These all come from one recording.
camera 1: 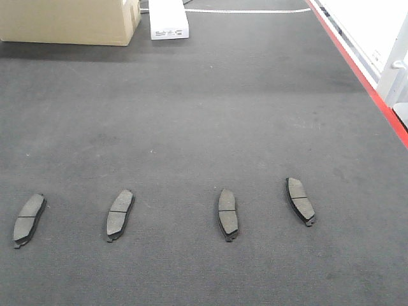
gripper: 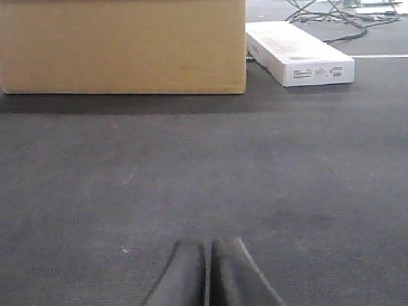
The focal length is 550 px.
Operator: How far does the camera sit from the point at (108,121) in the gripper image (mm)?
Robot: Around 879 mm
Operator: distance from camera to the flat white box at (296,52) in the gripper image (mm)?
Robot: Around 1132 mm
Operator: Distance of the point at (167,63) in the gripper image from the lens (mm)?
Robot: Around 995 mm
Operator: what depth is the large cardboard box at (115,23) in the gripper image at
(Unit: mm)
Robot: Around 974 mm
